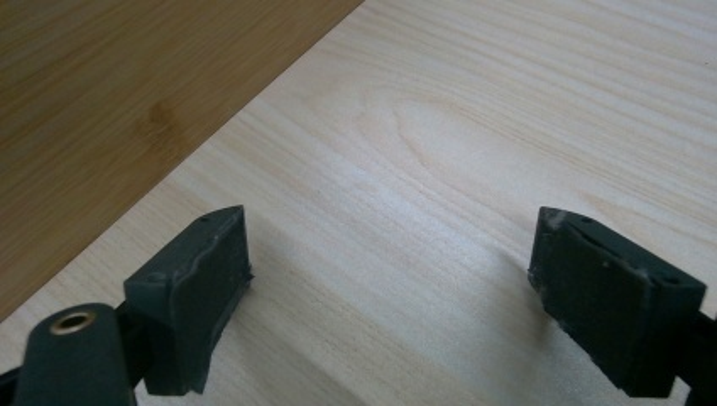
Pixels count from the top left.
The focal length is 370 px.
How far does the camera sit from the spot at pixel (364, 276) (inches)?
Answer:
Roughly 4.1 inches from the viewpoint.
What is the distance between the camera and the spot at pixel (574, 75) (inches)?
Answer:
Maybe 5.6 inches.
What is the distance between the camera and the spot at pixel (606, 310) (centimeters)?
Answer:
Roughly 6.6 centimeters.
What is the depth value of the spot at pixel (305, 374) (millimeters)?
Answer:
Somewhere near 91 millimeters.
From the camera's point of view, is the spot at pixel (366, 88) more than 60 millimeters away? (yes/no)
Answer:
Yes
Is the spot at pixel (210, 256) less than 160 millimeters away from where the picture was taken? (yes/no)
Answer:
Yes
